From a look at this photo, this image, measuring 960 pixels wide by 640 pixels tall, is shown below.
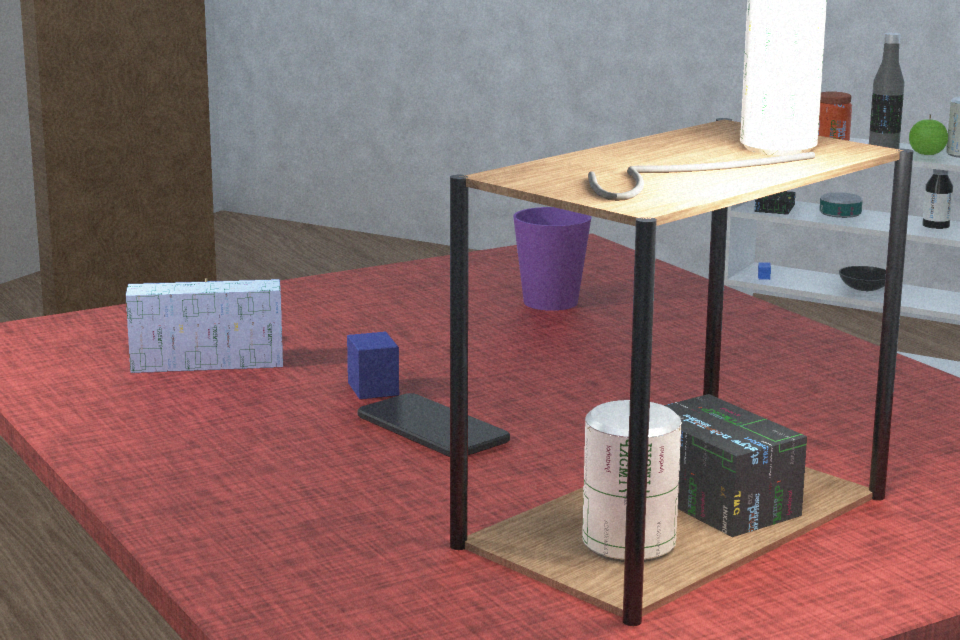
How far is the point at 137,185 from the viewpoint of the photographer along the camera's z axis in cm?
468.6

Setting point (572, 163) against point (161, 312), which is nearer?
point (572, 163)

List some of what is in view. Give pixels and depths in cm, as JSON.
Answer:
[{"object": "block", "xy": [373, 365], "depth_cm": 169.8}, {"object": "can", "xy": [613, 480], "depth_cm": 132.0}]

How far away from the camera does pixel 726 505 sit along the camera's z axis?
1.383 metres

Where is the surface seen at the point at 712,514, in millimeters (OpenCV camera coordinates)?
(189, 158, 1400)

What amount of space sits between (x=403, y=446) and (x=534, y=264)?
0.447 m

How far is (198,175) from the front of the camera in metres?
4.770

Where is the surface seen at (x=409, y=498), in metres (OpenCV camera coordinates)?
(-0.060, 0.152, 1.473)

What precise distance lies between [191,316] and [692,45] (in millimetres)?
3442

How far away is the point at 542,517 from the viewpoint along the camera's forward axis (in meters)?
1.421

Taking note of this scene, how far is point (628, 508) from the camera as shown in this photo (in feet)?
4.033

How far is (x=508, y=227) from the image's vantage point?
5.461m

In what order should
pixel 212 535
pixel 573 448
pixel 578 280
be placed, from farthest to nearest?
pixel 578 280
pixel 573 448
pixel 212 535

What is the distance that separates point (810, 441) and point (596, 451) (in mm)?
355

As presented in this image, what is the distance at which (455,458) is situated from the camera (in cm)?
135.2

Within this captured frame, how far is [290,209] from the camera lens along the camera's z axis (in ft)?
19.278

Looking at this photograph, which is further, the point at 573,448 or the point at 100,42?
the point at 100,42

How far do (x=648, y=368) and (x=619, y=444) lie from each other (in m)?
0.129
